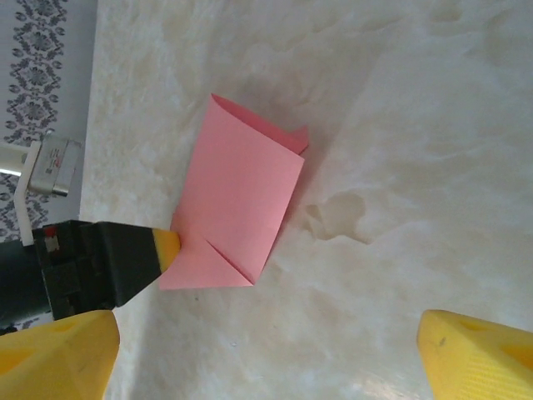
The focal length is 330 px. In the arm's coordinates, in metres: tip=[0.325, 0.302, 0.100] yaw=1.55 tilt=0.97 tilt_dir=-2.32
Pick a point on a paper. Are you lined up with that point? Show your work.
Paper: at (246, 162)
Spot straight below the gripper: (407, 293)
Error right in the image ≈ -0.088 m
Error up in the image ≈ 0.075 m
Image right, in the arm's axes = (cos(yaw), sin(yaw)) = (cos(1.55), sin(1.55)) = (0.021, 1.000)
Image up, in the arm's axes = (-sin(yaw), cos(yaw)) = (-1.000, 0.021)
Move = error right × image right + error up × image up = -0.088 × (0.021, 1.000) + 0.075 × (-1.000, 0.021) = (-0.077, -0.086) m
Target = tip + move = (0.325, 0.302) + (-0.077, -0.086) = (0.248, 0.216) m
Length of the move = √((-0.077)² + (-0.086)²) = 0.115 m
Lined up (within 0.02 m)? 0.115 ≥ 0.02, so no
